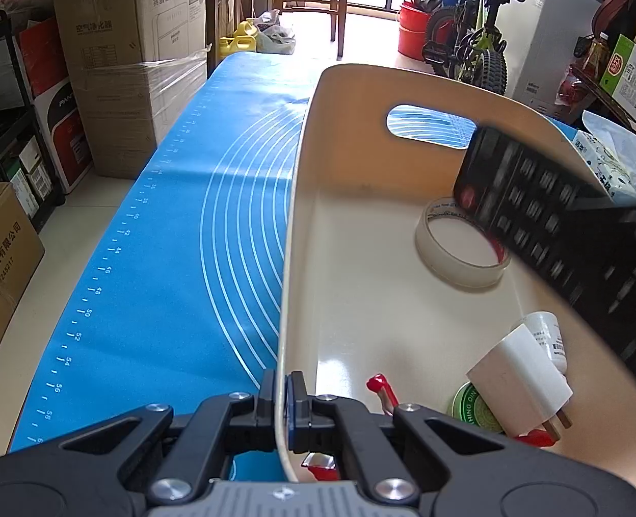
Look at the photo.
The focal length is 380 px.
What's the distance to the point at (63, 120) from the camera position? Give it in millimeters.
815 mm.
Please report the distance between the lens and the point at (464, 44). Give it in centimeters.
92 cm.
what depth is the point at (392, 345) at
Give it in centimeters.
24 cm.
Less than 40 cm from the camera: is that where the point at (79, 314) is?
Yes.
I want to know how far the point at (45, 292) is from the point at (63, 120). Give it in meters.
0.47 m.
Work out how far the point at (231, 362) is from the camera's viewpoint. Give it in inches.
9 in.
